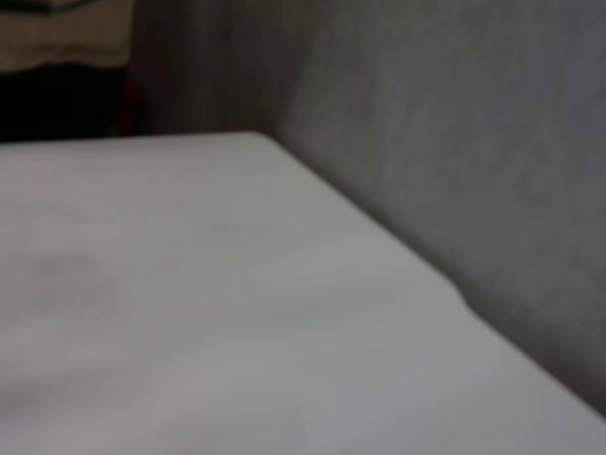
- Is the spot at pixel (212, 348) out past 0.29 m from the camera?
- yes
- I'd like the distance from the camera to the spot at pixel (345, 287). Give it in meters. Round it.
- It's about 0.66 m away.
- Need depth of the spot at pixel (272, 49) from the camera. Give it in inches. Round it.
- Somewhere near 40 in.
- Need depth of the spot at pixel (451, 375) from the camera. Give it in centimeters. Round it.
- 59 cm or so.
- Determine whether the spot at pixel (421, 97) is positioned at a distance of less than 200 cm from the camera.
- yes
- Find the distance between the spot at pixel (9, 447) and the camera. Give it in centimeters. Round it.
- Its depth is about 39 cm.
